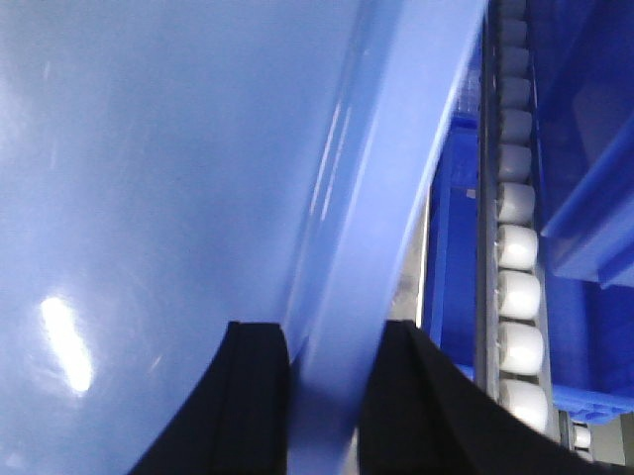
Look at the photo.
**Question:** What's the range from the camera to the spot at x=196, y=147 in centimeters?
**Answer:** About 19.7 cm.

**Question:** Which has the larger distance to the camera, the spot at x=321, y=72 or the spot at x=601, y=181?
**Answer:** The spot at x=601, y=181.

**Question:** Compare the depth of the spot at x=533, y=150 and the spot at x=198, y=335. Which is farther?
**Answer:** The spot at x=533, y=150.

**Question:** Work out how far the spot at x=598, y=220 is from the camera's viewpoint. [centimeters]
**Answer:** About 25.0 cm.

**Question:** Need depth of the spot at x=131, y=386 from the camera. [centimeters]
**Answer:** About 18.1 cm.

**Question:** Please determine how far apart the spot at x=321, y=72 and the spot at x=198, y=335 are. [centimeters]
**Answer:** About 11.0 cm.

